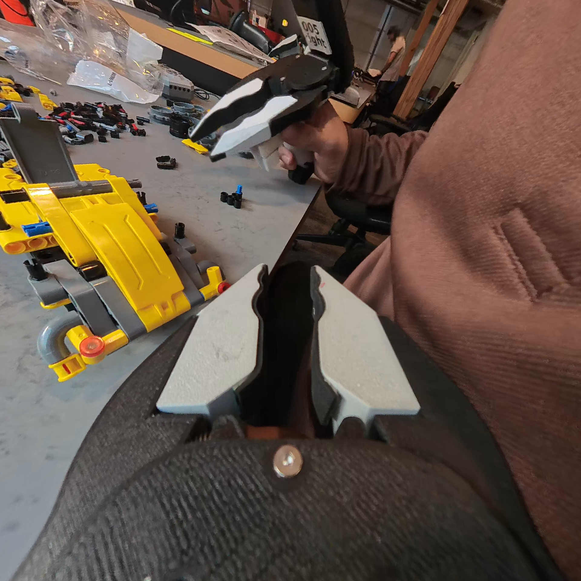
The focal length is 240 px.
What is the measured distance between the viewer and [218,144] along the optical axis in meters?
0.236

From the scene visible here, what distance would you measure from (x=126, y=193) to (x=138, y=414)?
0.116 m

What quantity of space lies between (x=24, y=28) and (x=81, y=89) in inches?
12.53

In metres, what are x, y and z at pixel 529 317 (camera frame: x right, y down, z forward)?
(0.088, 0.010, 0.090)

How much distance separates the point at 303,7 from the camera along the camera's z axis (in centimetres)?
22.5

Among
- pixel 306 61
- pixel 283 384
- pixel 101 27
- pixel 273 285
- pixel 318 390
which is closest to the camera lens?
pixel 318 390

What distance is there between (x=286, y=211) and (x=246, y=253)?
0.336ft

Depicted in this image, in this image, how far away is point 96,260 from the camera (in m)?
0.111

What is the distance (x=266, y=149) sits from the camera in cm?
26.3

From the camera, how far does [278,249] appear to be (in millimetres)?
226

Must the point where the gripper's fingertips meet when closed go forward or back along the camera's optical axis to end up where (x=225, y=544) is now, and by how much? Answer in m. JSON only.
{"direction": "back", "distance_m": 0.112}

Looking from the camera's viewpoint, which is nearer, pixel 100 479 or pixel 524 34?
pixel 100 479

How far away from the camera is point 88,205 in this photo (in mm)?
113

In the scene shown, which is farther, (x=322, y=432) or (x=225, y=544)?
(x=322, y=432)

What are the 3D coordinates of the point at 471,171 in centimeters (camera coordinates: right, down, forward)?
(9.7, -6.3, 13.0)

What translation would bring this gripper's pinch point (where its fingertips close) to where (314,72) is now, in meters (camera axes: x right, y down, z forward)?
(0.025, -0.206, 0.096)

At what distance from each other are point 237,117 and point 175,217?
14.5cm

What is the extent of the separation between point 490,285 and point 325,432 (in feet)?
0.327

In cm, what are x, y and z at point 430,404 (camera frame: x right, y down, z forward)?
(3.7, 3.0, 6.4)

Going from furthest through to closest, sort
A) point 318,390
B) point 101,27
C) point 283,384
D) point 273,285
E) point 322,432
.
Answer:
point 101,27 > point 273,285 > point 283,384 > point 322,432 > point 318,390

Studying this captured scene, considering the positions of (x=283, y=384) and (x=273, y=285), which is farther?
(x=273, y=285)

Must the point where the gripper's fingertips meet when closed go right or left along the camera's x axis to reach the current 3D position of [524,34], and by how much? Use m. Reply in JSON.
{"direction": "right", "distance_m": 0.122}

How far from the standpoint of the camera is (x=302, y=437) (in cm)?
10.4

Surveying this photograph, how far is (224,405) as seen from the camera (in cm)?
6.5

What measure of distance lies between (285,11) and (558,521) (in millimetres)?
7431

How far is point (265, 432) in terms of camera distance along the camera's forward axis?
103mm

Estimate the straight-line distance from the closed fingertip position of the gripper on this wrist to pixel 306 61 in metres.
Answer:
0.255
